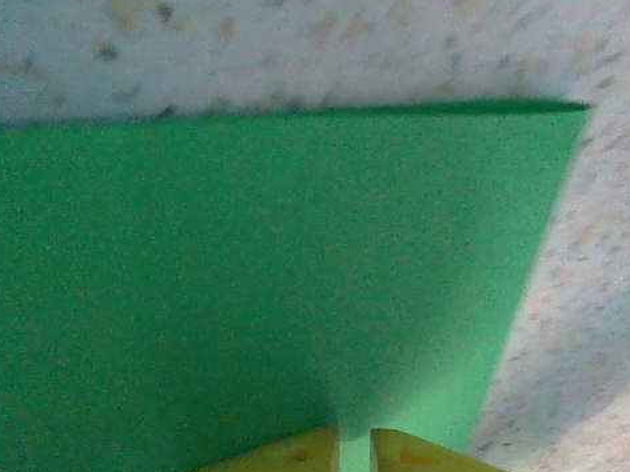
distance between point (565, 172) and point (366, 235) (millimeters)	44
distance between point (228, 259) and point (597, 254) (millimeters)	96
distance between point (419, 452) and point (270, 374) (millimeters)	26
point (228, 259)-to-point (495, 427) depth gap (millimeters)	75
depth order point (366, 235) vs point (565, 172) - farther	point (565, 172)
point (597, 254) z-depth (millimeters)	118
